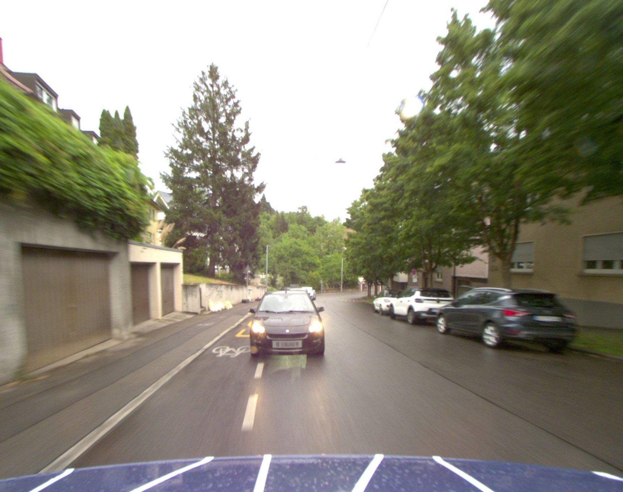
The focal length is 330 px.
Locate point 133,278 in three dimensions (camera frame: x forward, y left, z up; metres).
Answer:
(10.55, 6.16, -1.11)

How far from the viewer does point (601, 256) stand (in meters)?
14.0

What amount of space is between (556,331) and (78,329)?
35.3 ft

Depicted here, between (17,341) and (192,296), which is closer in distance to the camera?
(17,341)

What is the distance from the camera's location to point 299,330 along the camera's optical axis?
722 centimetres

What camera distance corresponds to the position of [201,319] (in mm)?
14244

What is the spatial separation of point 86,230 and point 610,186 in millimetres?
11867

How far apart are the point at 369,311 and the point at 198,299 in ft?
38.6

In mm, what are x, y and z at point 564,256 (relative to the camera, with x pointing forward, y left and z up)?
(15593, -10472, -592)

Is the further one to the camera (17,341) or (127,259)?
(127,259)

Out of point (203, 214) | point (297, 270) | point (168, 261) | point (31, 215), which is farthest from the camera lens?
point (297, 270)

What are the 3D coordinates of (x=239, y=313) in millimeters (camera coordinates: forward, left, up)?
(17936, 4161, -3778)

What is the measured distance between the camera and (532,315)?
8224 mm

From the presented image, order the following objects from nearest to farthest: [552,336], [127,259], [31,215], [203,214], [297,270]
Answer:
[31,215]
[552,336]
[127,259]
[203,214]
[297,270]

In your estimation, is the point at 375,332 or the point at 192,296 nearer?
the point at 375,332

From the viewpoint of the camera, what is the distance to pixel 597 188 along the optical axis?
906cm

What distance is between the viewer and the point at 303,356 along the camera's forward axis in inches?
288

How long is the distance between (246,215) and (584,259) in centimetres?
2266

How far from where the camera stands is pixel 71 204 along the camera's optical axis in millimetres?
5610

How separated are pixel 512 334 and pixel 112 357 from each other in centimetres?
935

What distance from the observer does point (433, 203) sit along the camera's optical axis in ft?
51.9

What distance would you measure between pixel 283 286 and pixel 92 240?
59.8 m

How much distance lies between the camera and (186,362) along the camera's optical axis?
22.5ft
